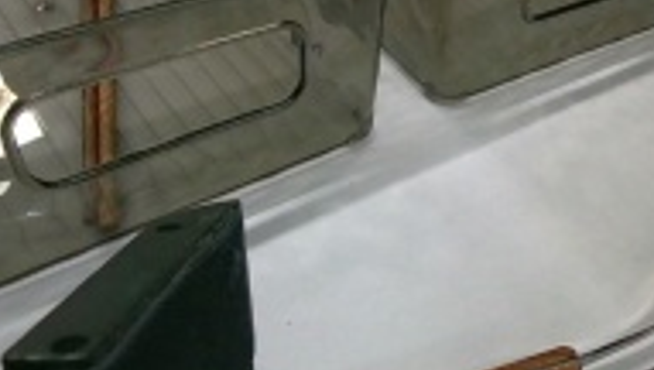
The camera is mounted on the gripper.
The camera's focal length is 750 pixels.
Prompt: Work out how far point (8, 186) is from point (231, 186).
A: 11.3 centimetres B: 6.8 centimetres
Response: B

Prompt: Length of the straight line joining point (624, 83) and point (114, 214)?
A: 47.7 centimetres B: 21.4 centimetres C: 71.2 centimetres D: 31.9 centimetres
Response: B

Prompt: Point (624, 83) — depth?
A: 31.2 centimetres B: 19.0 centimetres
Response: A

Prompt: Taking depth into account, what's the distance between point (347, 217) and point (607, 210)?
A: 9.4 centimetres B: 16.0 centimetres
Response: A

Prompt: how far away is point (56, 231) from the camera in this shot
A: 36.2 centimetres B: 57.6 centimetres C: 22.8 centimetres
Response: C

